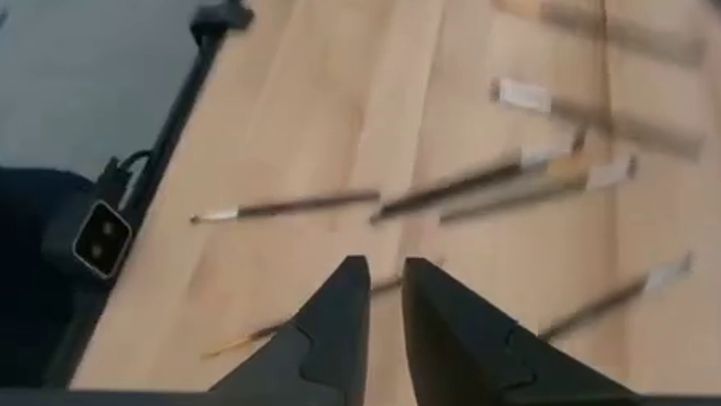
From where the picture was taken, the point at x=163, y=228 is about 38.0 cm away.
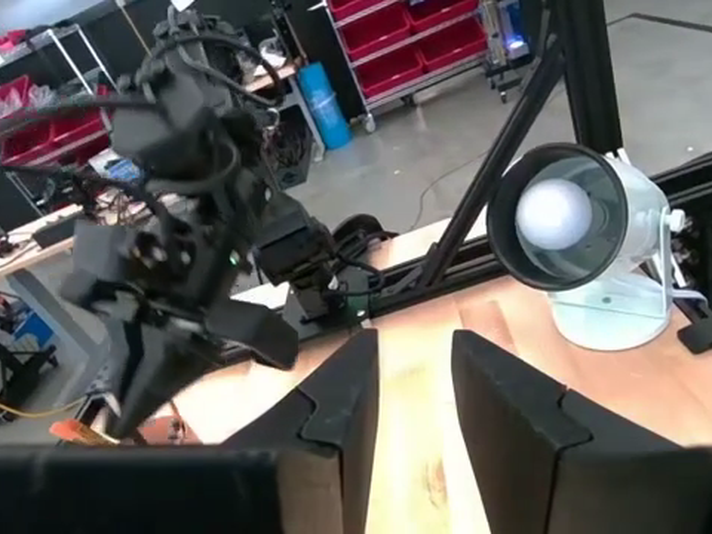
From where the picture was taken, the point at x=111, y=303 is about 31.9 cm away.
